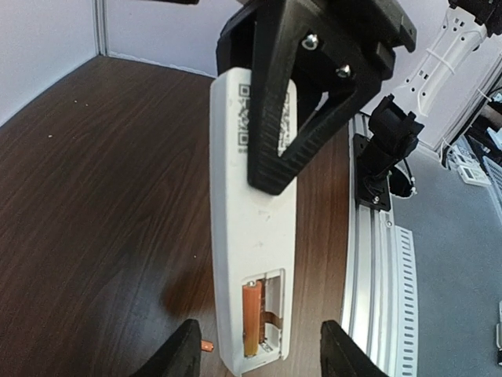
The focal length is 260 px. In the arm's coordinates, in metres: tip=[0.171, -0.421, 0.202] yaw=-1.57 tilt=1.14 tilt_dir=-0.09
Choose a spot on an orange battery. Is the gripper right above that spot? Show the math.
Orange battery: pixel (252, 290)
Where the gripper would land: (248, 343)
Gap right in the picture ≈ -0.002 m
Gap up in the picture ≈ 0.020 m
Picture right, in the arm's axes = (cos(yaw), sin(yaw)) = (cos(-1.57), sin(-1.57)) = (0.001, -1.000)
Picture up, in the arm's axes = (-sin(yaw), cos(yaw)) = (1.000, 0.001)
Move = gap right × picture right + gap up × picture up = -0.002 × (0.001, -1.000) + 0.020 × (1.000, 0.001) = (0.020, 0.002) m
Goal = tip + move = (0.171, -0.421) + (0.020, 0.002) = (0.191, -0.419) m
Distance to move = √(0.020² + 0.002²) = 0.02010 m
Lined up (within 0.02 m)? 0.02010 ≥ 0.02, so no
